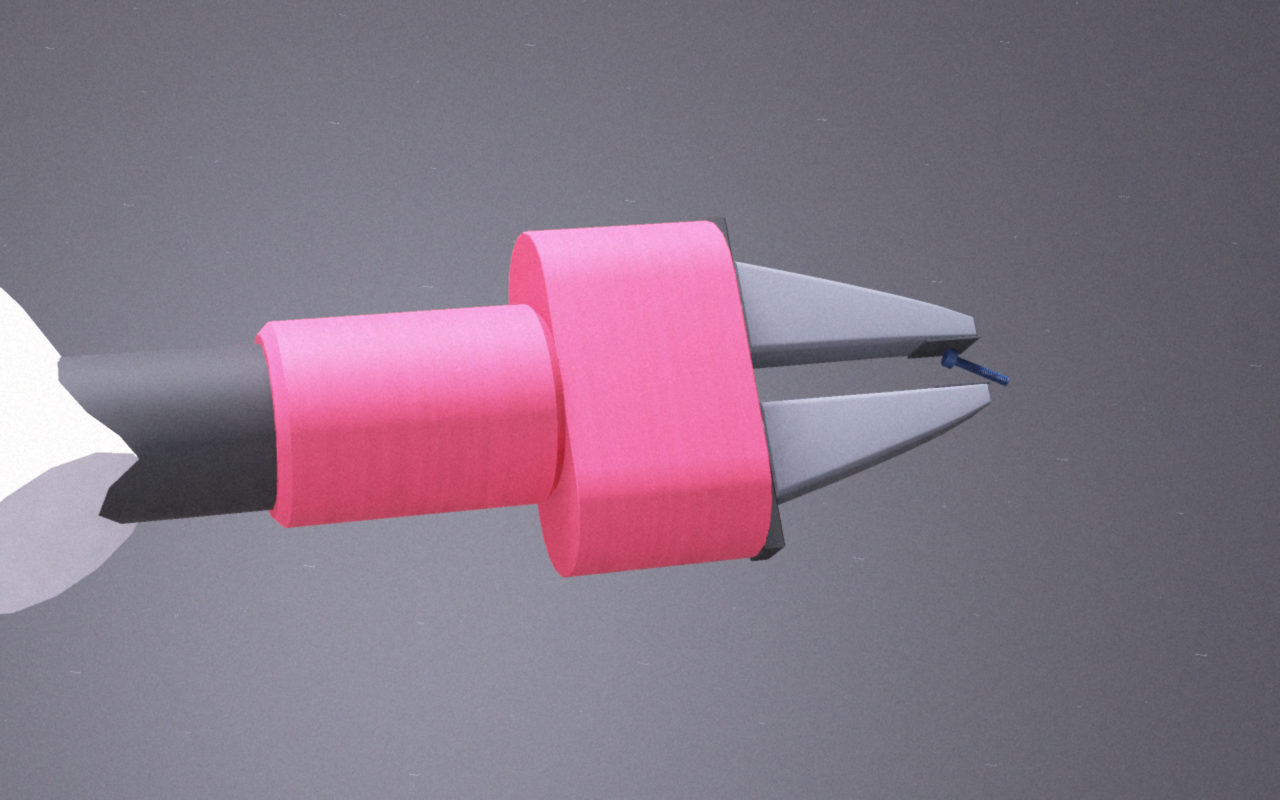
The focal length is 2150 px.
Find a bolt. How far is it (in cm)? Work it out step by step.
Location: (953, 360)
Endpoints: (943, 355), (1008, 381)
Apparent size = √((1008 - 943)² + (381 - 355)²) = 70 px
Actual size ≈ 2.1 cm
Distance from the camera = focal length × actual size / apparent size = 2150 × 2.1 / 70 = 64.5 cm
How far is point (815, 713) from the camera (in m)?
1.48
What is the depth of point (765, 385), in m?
1.61
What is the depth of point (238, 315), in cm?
163.5
